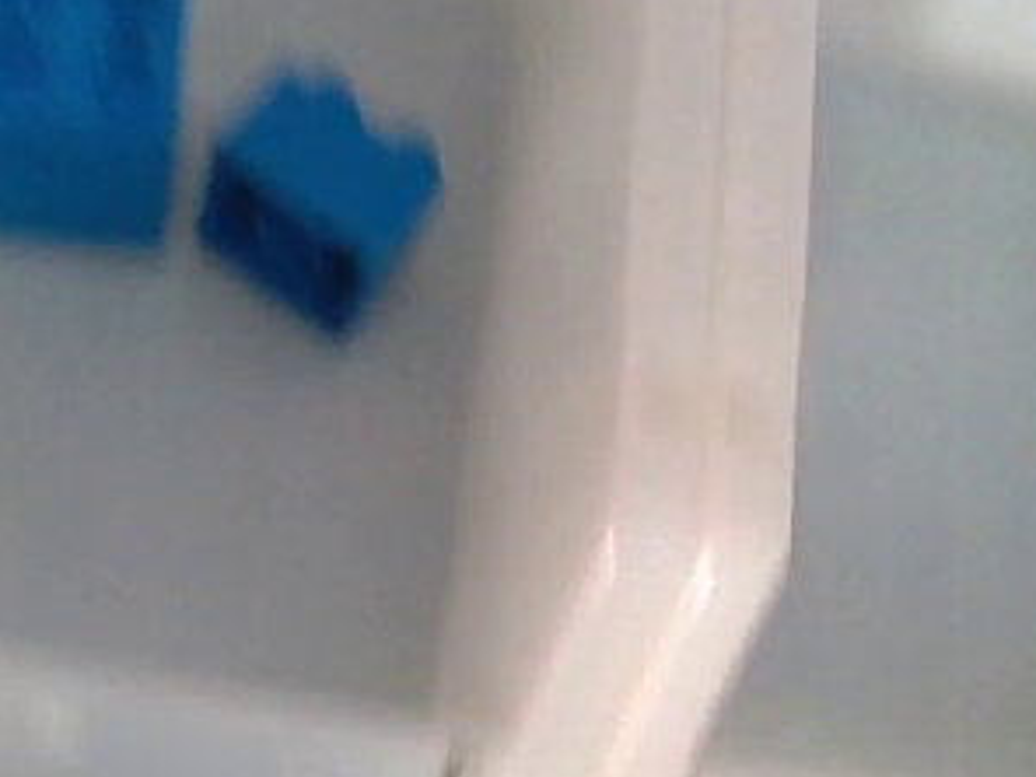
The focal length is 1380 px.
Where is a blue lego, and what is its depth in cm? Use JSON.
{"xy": [320, 201], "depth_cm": 20.4}
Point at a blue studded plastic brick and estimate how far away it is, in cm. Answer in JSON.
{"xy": [71, 68], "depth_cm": 19.8}
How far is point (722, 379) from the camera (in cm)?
15.7
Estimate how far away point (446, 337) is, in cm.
23.8
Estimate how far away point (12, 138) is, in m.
0.200
